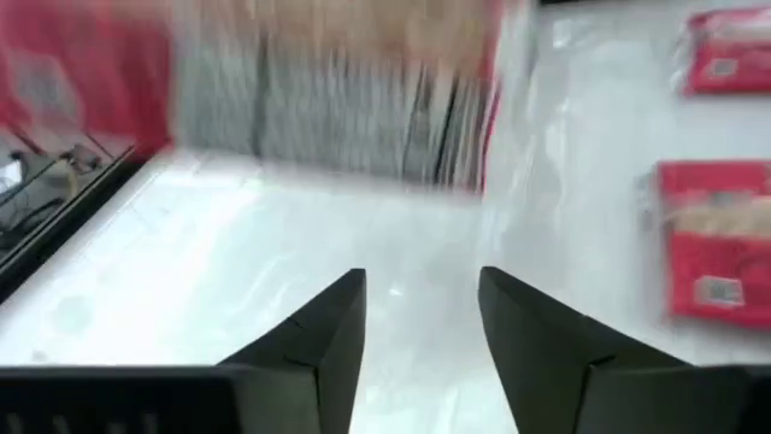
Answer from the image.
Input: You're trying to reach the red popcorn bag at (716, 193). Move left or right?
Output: right
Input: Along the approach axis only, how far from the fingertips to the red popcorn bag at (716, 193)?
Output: 92 mm
